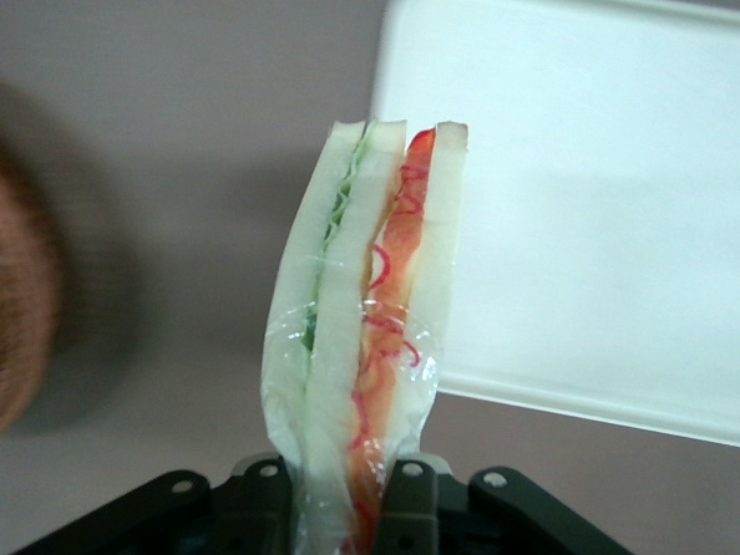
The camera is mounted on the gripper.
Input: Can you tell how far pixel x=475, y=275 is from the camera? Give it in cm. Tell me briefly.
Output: Pixel x=475, y=275 sits 32.5 cm from the camera.
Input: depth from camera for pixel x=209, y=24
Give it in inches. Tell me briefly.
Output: The estimated depth of pixel x=209, y=24 from the camera is 11.7 in.
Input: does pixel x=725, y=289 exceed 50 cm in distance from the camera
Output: No.
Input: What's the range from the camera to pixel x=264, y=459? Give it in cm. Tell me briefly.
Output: Pixel x=264, y=459 has a depth from the camera of 12.5 cm.
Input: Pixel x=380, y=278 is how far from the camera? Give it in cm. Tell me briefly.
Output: Looking through the camera, pixel x=380, y=278 is about 14.2 cm away.
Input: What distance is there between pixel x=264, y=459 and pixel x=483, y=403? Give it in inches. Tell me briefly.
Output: The straight-line distance between pixel x=264, y=459 and pixel x=483, y=403 is 10.2 in.
